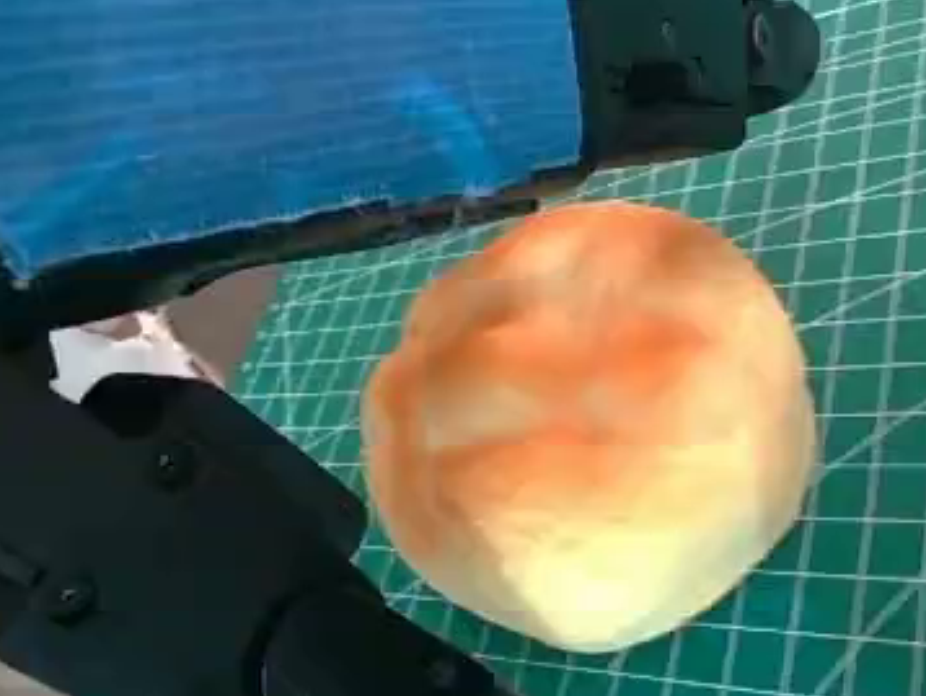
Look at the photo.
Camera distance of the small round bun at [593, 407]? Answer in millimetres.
I'd estimate 145 mm.

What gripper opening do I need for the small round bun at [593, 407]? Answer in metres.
Probably around 0.071 m.

